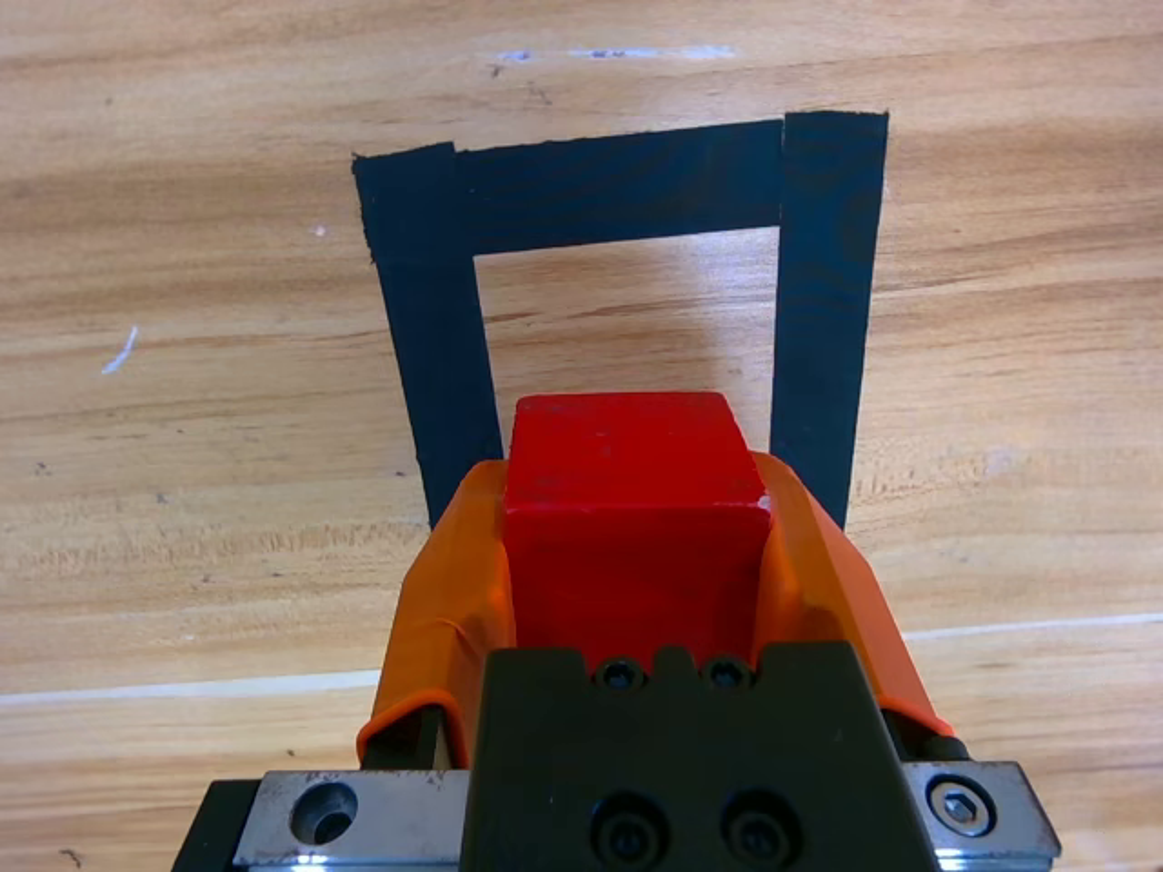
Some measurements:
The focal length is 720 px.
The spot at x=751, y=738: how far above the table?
Its height is 10.0 cm.
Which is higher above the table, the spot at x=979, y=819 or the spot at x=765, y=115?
It's the spot at x=979, y=819.
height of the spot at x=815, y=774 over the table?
Its height is 10.4 cm.
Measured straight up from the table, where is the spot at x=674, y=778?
It's 10.4 cm up.
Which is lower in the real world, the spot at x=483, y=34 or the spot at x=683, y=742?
The spot at x=483, y=34 is lower.
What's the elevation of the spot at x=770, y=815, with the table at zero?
It's 10.6 cm up.
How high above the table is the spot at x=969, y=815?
It's 10.2 cm up.
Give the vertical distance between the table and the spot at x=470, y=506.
Its height is 4.5 cm.
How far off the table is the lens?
The camera is at 14.7 cm.
